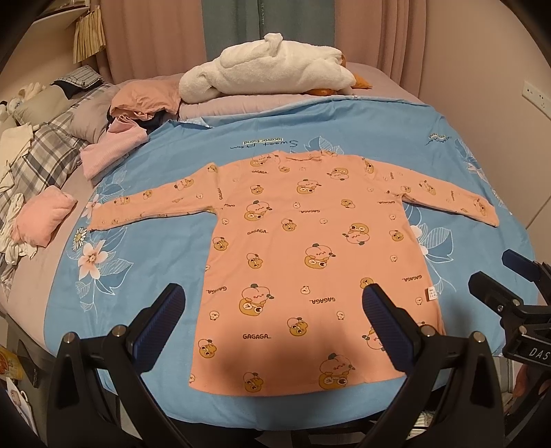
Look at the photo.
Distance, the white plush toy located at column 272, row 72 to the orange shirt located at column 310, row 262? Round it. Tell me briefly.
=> About 0.57 meters, straight-line.
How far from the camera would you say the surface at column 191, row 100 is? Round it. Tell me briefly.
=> It's roughly 0.61 meters from the lens.
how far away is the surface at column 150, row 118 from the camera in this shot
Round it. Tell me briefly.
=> The camera is 0.58 meters from the surface at column 150, row 118.
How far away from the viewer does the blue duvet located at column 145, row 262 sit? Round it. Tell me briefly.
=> About 0.31 meters.
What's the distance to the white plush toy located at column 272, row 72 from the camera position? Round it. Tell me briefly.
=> Close to 0.53 meters.
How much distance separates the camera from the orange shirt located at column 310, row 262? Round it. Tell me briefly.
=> It's roughly 0.30 meters from the lens.
